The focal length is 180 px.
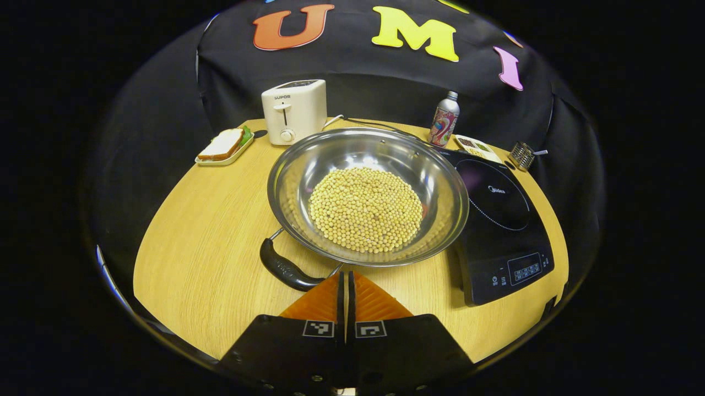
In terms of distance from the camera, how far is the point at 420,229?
0.764 ft

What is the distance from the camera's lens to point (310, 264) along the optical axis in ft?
0.669

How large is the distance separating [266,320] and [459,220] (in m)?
0.212

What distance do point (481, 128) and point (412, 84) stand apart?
1.200 feet

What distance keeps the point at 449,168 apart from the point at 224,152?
1.476 feet

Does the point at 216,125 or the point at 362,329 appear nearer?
the point at 362,329

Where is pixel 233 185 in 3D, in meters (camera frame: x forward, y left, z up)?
(0.290, 0.230, 0.037)

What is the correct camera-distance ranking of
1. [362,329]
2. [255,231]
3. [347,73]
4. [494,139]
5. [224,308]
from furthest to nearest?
[494,139], [347,73], [255,231], [224,308], [362,329]

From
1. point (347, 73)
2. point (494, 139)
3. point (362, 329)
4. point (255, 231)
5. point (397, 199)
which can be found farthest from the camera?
point (494, 139)

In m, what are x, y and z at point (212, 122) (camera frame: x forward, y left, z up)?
(0.501, 0.588, 0.381)

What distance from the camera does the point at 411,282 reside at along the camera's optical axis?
19.0 cm

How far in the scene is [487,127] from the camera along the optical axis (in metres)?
0.528

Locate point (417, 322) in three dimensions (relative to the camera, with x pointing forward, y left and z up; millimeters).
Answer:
(64, -34, -69)

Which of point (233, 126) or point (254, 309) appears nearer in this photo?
point (254, 309)

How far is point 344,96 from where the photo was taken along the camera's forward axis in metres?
0.547

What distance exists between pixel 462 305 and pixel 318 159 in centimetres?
33.6

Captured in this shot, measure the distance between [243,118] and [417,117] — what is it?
0.711 meters

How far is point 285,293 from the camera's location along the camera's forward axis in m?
0.173

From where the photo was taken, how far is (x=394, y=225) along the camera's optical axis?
240 mm

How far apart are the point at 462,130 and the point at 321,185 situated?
67.3cm

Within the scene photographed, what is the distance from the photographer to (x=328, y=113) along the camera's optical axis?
0.599 metres

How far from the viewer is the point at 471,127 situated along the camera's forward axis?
0.556 m
